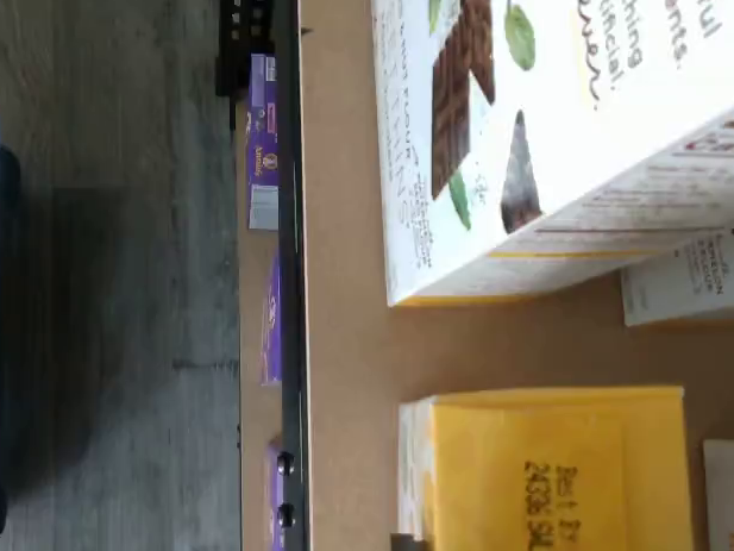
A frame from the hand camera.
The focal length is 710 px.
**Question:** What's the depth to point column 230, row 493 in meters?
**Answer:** 0.914m.

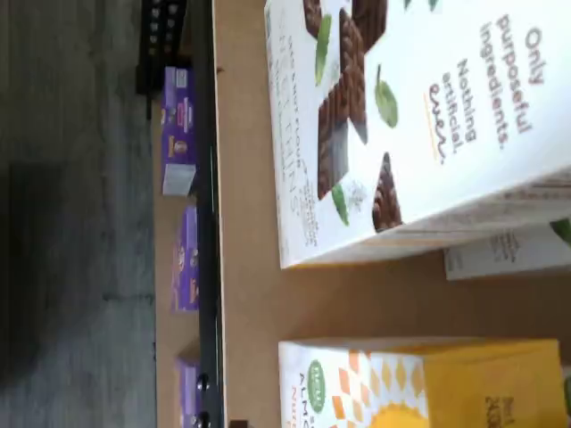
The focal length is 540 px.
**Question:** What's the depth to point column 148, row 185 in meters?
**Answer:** 0.974m.

